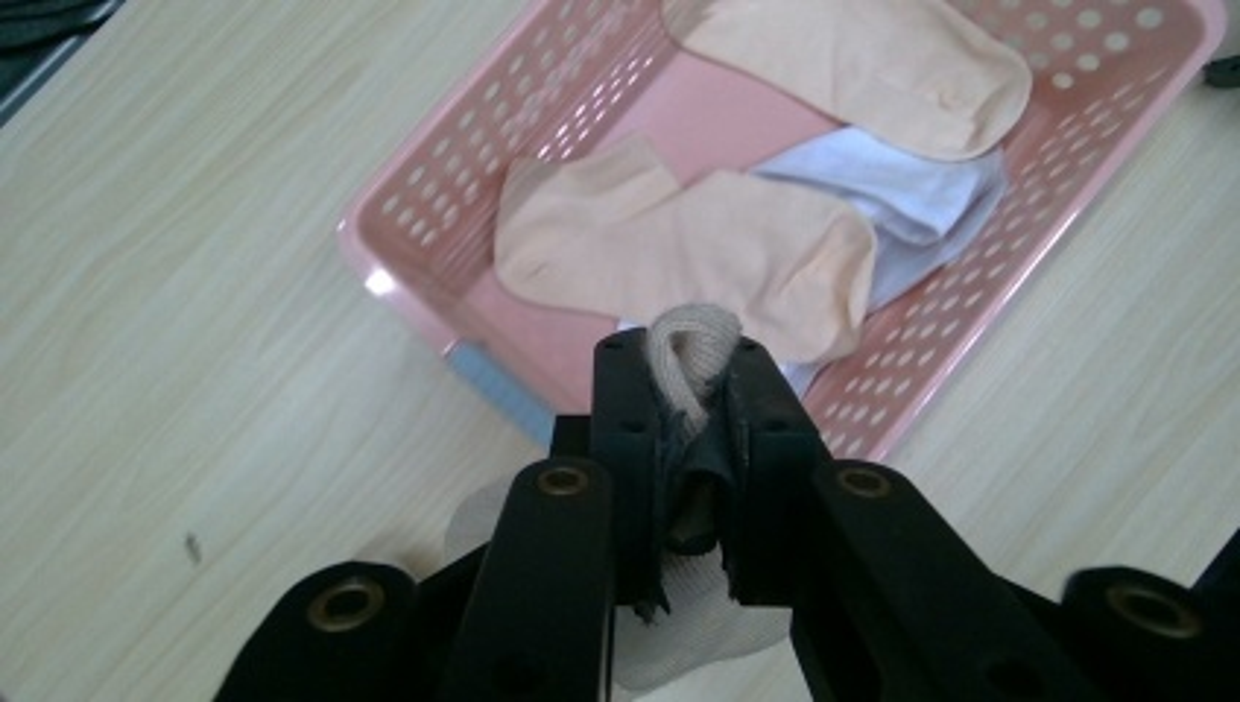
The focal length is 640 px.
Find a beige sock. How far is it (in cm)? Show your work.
Pixel: (621, 247)
Opposite edges: (501, 202), (868, 286)
Span in the image = √((868 − 501)² + (286 − 202)²) = 376 px
Real span ≈ 17.5 cm
Distance = focal length × real span ÷ span in the image = 640 × 17.5 ÷ 376 = 29.8 cm
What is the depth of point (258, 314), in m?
0.315
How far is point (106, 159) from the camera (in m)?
0.320
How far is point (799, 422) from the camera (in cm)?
8.1
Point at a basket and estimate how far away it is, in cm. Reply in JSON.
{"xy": [586, 80], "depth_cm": 31.1}
